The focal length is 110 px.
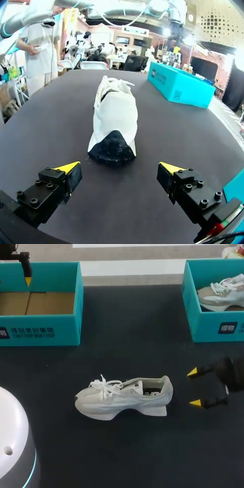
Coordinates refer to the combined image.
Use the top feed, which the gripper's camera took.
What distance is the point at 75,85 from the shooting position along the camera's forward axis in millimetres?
495

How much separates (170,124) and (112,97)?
0.785 ft

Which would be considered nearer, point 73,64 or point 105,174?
point 105,174

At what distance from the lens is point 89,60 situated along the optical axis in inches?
51.20

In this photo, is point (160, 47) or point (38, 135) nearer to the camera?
point (38, 135)

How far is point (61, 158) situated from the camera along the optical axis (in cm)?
17.4

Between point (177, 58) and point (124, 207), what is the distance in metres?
4.757

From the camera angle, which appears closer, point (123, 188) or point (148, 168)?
point (123, 188)

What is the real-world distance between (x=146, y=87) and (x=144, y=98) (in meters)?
0.154

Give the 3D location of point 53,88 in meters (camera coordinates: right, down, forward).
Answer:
(-0.351, -0.178, 0.452)

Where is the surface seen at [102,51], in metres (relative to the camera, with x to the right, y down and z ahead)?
(-0.571, -2.108, 2.664)

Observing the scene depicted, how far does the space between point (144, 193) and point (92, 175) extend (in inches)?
3.61

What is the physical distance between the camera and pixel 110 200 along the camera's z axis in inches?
5.05

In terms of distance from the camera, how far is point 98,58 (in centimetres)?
131.4

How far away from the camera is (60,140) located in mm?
207

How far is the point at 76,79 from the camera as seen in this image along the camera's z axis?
57.5 centimetres

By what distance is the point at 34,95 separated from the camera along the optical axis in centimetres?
37.7

